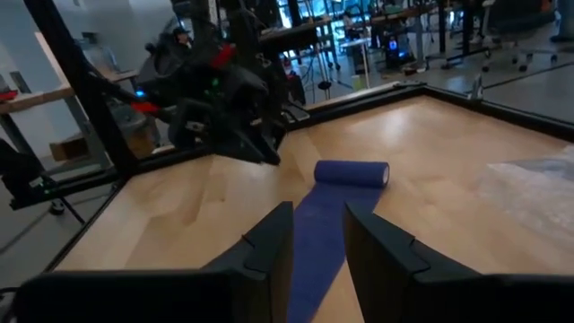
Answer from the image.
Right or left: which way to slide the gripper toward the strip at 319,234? Right
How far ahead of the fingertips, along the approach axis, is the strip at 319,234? 7.3 in
